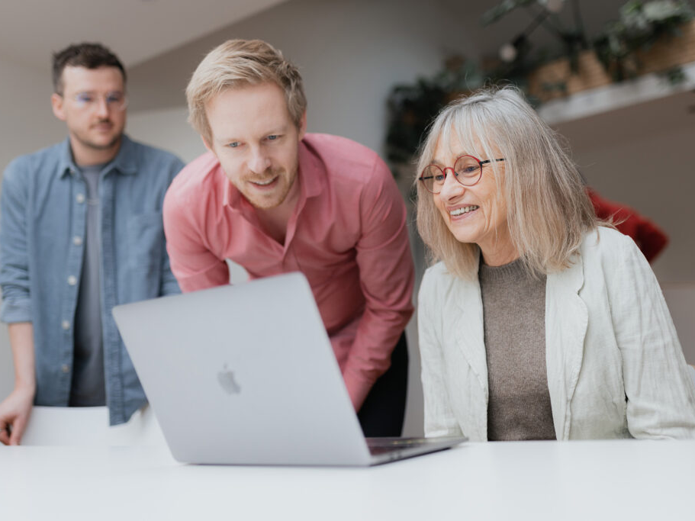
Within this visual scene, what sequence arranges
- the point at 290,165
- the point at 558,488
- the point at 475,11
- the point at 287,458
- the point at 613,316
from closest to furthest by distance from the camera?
the point at 558,488 → the point at 287,458 → the point at 613,316 → the point at 290,165 → the point at 475,11

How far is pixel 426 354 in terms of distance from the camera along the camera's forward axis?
1721 mm

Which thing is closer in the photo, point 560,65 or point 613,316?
point 613,316

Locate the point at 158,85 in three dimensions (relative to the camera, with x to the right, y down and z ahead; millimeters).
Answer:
(-955, -886, 3698)

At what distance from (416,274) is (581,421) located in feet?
14.2

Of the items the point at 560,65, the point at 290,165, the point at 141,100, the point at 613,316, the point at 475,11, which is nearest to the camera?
the point at 613,316

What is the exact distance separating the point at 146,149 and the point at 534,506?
2195 millimetres

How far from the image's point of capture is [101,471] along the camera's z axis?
1.09 m

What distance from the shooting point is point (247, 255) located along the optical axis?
1.92 metres

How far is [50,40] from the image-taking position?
117 inches

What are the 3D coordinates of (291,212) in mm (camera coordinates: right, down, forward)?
(-145, -123, 1876)

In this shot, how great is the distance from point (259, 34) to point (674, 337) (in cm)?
348

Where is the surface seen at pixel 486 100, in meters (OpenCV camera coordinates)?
(0.31, -0.36, 1.62)

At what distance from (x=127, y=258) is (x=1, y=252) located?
436 millimetres

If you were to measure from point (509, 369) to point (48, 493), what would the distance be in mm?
973

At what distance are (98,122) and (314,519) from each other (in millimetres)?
2027

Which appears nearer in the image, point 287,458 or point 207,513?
point 207,513

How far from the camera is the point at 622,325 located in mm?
1430

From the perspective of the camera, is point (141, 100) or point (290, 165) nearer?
point (290, 165)

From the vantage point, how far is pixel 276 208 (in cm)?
187

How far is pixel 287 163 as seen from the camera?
171 centimetres

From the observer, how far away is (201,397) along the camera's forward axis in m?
1.08

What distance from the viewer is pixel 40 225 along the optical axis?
8.17 ft
